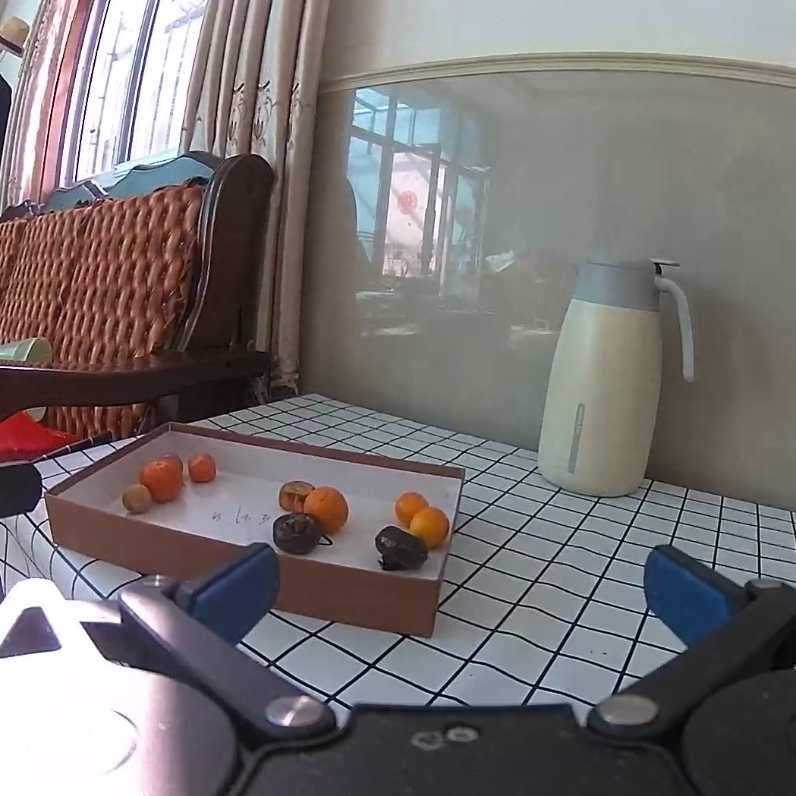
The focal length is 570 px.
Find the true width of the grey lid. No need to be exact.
2 inches
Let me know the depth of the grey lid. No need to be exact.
23 inches
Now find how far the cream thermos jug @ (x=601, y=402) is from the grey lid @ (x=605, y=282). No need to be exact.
5 inches
